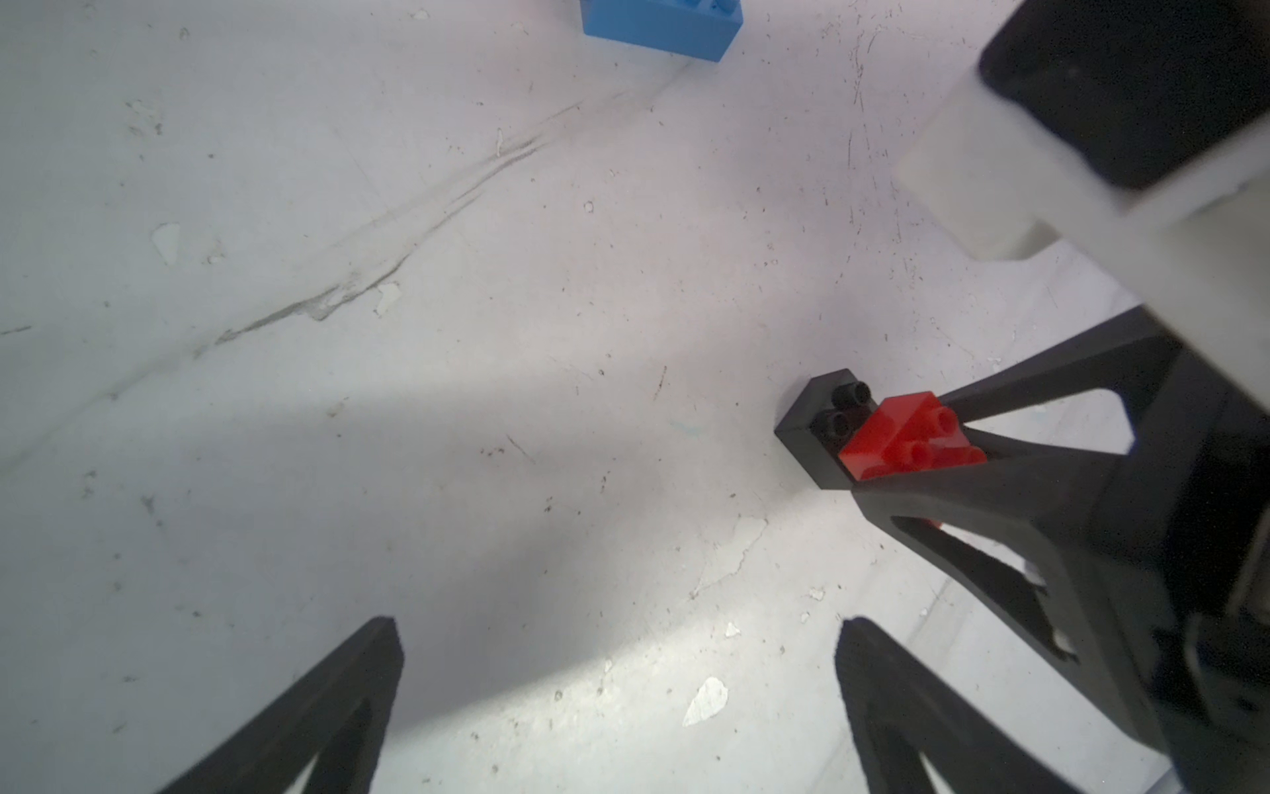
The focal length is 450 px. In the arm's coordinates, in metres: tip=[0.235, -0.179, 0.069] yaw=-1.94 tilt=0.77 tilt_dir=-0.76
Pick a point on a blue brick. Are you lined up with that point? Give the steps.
Blue brick: at (694, 28)
Going straight down, the gripper lands at: (572, 597)
Error right in the picture ≈ 0.042 m
Error up in the picture ≈ 0.205 m
Picture right, in the arm's axes = (cos(yaw), sin(yaw)) = (cos(-1.94), sin(-1.94)) = (-0.361, -0.933)
Picture up, in the arm's axes = (-sin(yaw), cos(yaw)) = (0.933, -0.361)
Move = error right · picture right + error up · picture up = 0.042 · (-0.361, -0.933) + 0.205 · (0.933, -0.361) = (0.176, -0.113) m
New position = tip + move = (0.235, -0.179) + (0.176, -0.113) = (0.411, -0.292) m
Distance to move = √(0.176² + (-0.113)²) = 0.209 m
Lined up (within 0.02 m)? 0.209 ≥ 0.02, so no
